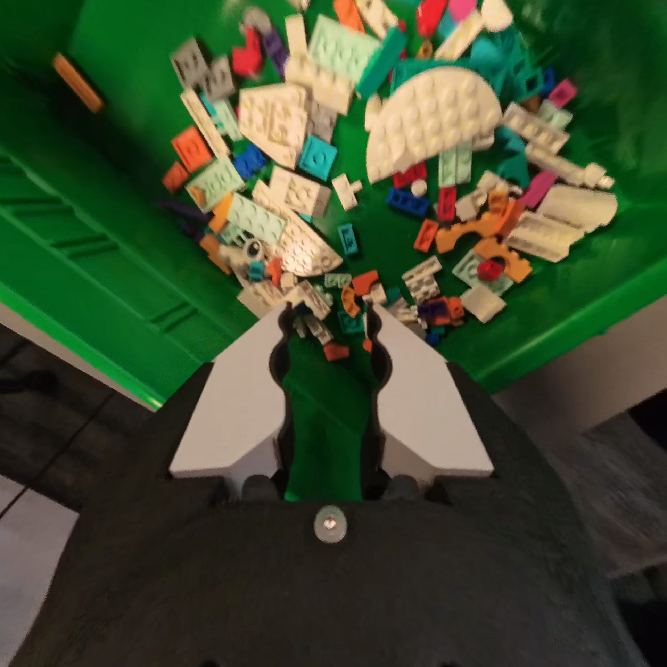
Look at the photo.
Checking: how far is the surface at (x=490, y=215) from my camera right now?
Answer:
15.0 cm
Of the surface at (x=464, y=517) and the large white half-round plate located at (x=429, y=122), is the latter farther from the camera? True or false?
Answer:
True
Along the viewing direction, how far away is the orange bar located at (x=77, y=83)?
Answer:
14.5 cm
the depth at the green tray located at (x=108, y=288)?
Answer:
11.9 cm
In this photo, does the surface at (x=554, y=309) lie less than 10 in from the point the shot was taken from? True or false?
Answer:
True
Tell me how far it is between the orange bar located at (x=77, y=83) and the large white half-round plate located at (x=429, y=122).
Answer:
18.1 cm
